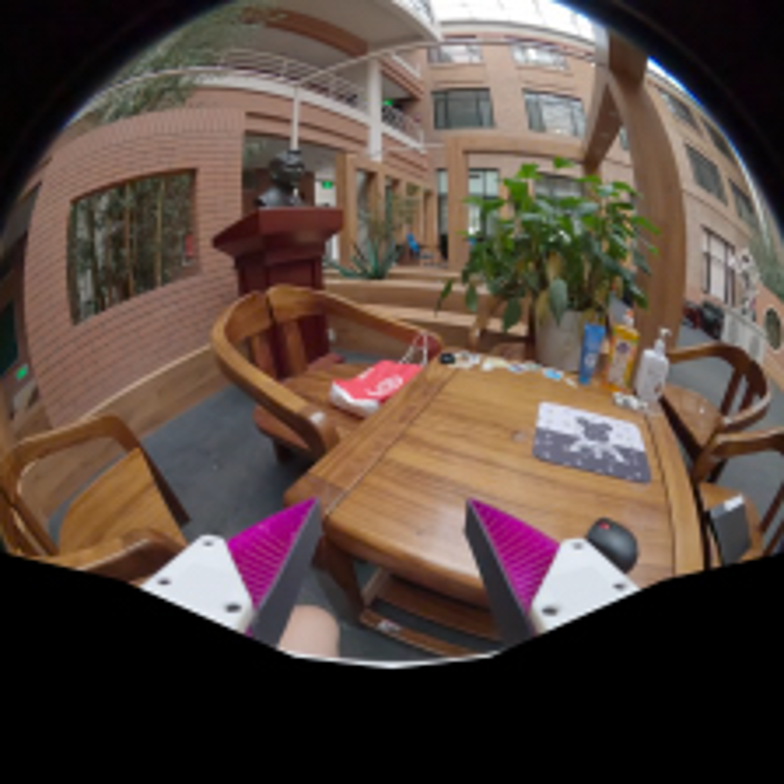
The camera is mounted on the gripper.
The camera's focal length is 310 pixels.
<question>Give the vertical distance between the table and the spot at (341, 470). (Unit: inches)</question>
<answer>0.0 in.</answer>
